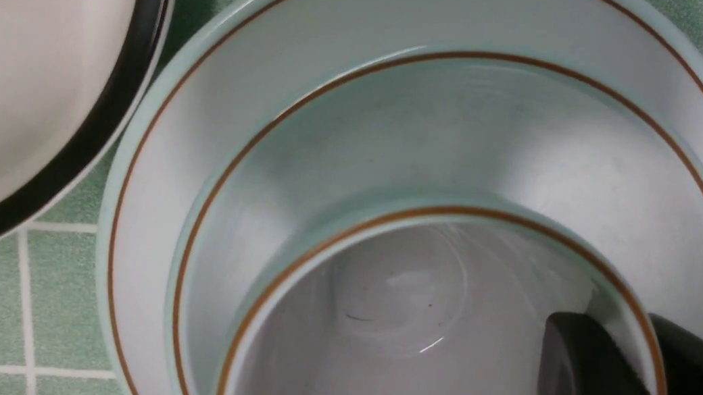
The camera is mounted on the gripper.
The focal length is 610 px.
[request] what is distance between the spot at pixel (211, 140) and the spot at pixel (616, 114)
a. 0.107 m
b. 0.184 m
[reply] a
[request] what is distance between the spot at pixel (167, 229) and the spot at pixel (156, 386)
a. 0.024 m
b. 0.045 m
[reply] b
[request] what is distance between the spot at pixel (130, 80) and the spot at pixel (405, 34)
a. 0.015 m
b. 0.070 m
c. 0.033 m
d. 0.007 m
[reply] b
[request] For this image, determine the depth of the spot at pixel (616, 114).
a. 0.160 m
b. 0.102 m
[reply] a
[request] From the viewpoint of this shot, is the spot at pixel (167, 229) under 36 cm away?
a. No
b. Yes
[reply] b
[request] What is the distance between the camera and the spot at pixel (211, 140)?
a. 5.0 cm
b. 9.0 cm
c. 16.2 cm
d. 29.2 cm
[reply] c
